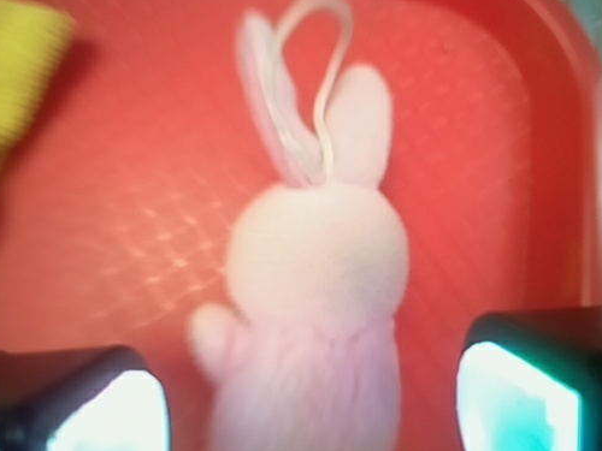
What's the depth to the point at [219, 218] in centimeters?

11.2 centimetres.

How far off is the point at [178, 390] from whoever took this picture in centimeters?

10.2 centimetres.

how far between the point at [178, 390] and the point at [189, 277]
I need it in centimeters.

2.9 centimetres.

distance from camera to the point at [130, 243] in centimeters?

11.0 centimetres.

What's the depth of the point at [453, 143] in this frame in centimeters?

11.9 centimetres.

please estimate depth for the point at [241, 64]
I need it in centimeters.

11.9 centimetres.

